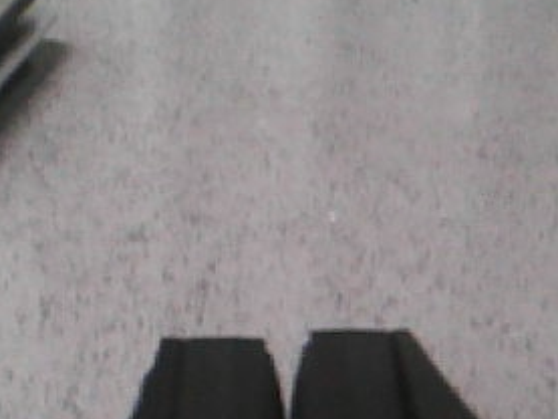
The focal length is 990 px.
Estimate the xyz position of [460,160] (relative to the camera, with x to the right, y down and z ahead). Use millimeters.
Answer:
(70, -19, 383)

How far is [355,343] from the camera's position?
10.5cm

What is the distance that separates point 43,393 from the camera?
0.844 feet

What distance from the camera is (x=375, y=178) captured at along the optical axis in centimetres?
36.7

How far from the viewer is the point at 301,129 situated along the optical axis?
0.40 meters

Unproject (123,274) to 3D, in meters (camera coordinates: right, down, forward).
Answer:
(-0.048, 0.020, 0.306)

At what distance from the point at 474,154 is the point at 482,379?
0.14 m

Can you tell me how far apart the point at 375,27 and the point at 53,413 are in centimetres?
32.8

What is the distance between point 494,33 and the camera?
1.696ft

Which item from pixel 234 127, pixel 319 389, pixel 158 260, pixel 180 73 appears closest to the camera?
pixel 319 389

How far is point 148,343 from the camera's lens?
276mm

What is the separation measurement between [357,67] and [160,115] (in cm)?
10.7

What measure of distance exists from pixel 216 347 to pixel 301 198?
0.821 ft

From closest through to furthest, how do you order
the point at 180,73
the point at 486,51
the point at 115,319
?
the point at 115,319 → the point at 180,73 → the point at 486,51

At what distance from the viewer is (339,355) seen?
103 mm

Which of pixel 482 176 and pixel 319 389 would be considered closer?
pixel 319 389

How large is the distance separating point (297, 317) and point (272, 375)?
0.624ft

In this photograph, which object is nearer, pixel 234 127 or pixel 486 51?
pixel 234 127

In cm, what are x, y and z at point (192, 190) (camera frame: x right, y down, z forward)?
(-3.1, -0.7, 35.5)

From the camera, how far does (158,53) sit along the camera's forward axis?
0.48m

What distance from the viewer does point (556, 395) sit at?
0.860ft

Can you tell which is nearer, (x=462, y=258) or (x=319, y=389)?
(x=319, y=389)

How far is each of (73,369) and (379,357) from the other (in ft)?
0.58
